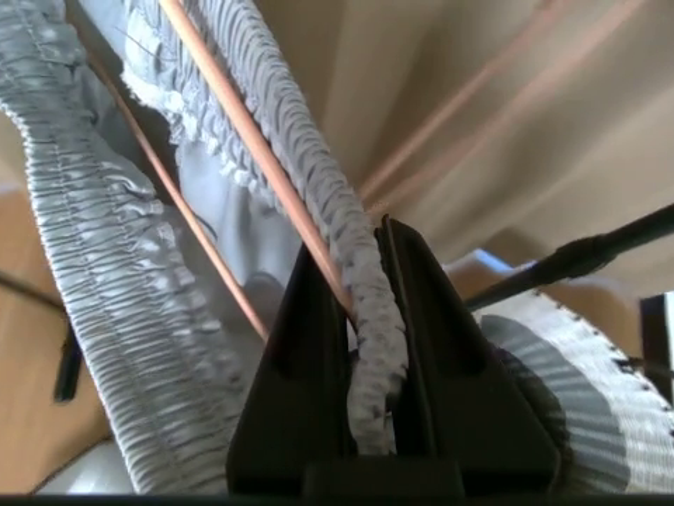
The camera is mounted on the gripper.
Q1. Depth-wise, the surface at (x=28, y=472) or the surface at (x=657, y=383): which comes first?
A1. The surface at (x=657, y=383).

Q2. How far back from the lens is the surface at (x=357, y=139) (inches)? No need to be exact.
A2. Approximately 28 inches.

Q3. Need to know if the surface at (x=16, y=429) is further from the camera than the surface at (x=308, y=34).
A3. Yes.

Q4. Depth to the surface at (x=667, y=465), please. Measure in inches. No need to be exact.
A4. Approximately 29 inches.

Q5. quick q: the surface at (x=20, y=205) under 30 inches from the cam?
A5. No.

